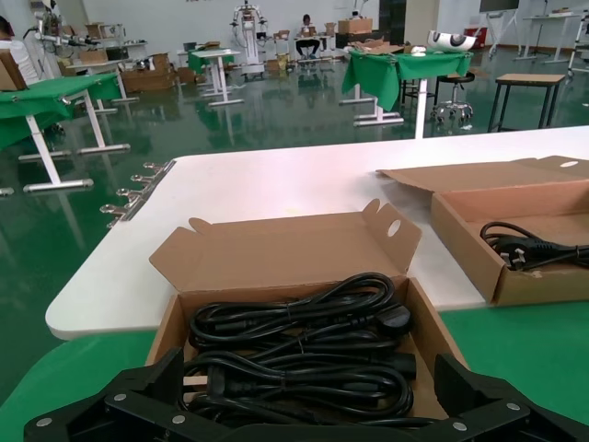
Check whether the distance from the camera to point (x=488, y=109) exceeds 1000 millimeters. Yes
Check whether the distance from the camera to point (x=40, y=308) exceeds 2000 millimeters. No
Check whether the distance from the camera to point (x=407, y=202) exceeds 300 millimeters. Yes
